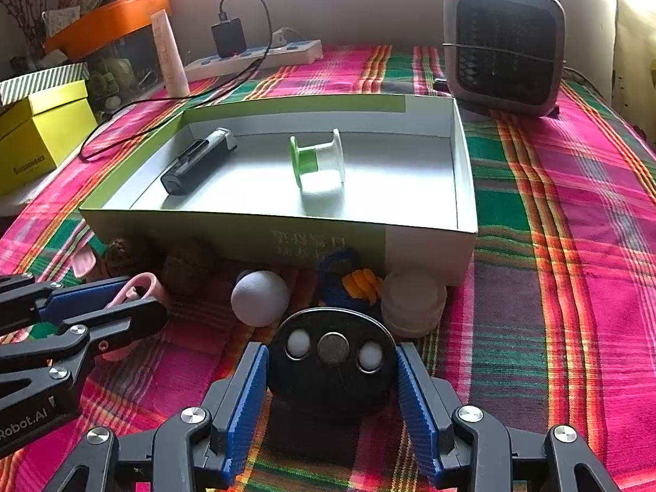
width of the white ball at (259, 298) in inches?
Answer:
about 1.0 inches
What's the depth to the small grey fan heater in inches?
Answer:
about 8.0 inches
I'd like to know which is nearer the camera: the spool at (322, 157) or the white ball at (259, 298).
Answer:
the white ball
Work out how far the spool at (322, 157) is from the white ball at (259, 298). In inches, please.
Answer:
about 4.2 inches
